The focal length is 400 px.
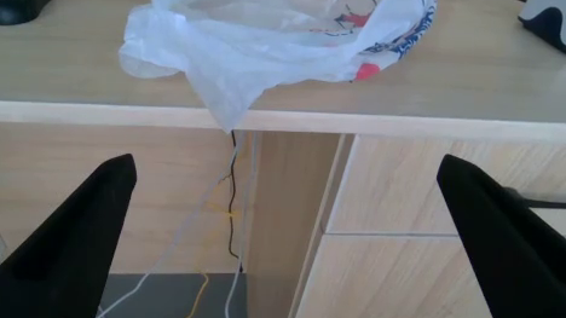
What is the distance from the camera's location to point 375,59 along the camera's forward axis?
0.29 meters

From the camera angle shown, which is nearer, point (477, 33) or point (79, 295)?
point (79, 295)

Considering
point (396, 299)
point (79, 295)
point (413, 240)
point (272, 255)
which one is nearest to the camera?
point (79, 295)

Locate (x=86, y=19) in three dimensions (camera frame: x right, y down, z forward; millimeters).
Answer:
(-189, -133, 375)

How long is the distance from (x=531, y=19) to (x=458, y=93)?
252 millimetres

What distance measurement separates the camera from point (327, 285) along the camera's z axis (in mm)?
446

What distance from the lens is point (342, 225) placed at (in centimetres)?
38.4

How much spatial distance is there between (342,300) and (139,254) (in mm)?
786

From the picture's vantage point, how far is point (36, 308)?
0.07 metres

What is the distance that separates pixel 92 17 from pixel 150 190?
603 mm

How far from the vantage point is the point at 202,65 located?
252 mm

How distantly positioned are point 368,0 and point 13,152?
78.7cm

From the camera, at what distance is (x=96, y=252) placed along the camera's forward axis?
9.4 cm

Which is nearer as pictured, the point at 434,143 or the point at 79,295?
the point at 79,295

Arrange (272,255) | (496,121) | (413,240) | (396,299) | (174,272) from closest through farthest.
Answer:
(496,121) → (413,240) → (396,299) → (272,255) → (174,272)

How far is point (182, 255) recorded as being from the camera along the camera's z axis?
110.1 cm

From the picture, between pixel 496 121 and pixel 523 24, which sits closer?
pixel 496 121

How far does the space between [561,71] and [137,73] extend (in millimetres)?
406

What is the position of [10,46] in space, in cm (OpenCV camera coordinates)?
(-22.9, -9.5, 32.2)

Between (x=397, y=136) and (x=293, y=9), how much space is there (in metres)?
0.19

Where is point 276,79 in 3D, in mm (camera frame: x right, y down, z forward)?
(-5, -50, 250)

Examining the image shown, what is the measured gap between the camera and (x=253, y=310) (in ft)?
3.04

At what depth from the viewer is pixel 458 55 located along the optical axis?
16.33 inches
